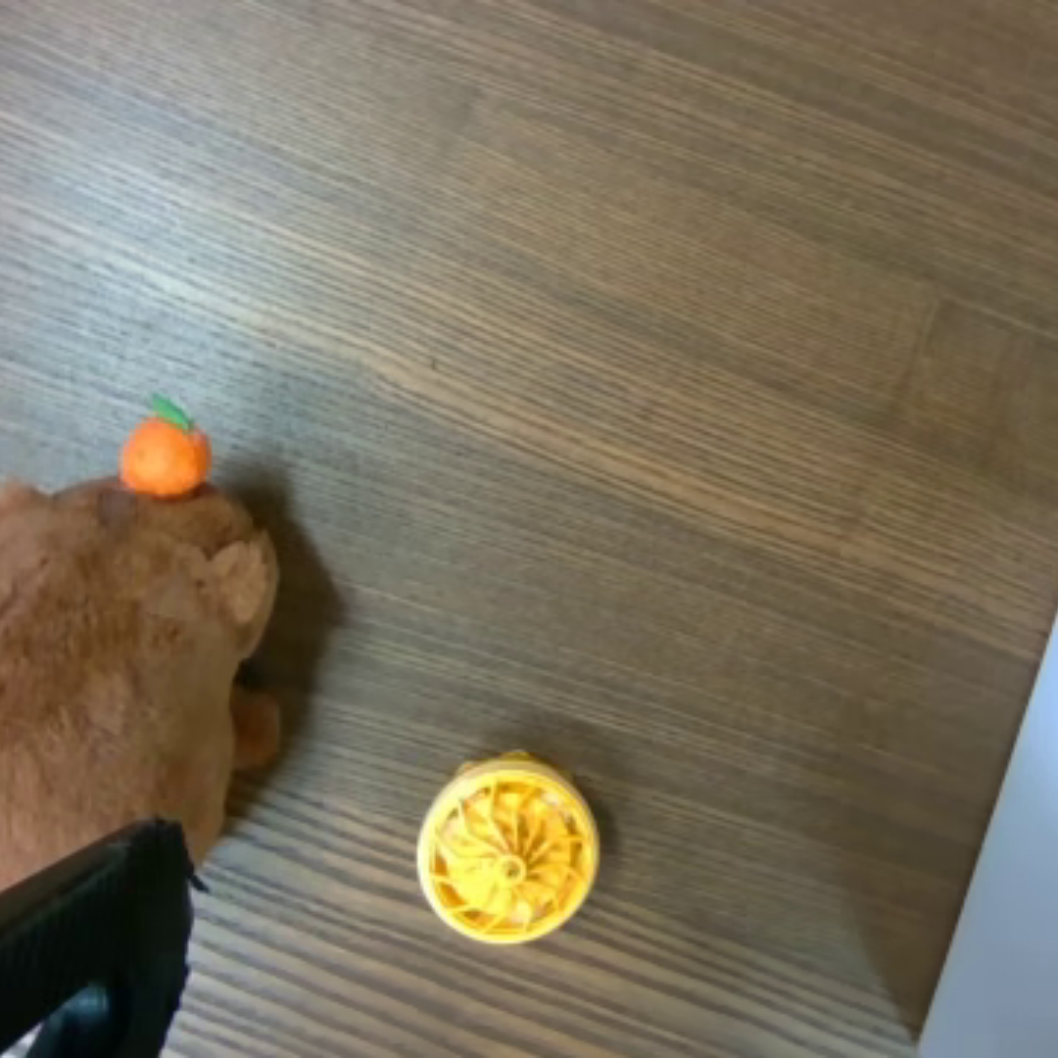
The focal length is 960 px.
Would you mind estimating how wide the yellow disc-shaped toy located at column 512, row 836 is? 5.1 cm
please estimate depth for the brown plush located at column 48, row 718 19.9 cm
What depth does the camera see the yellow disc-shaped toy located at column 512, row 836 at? 26.9 cm
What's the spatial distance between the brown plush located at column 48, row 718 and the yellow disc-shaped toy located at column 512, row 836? 12.1 cm
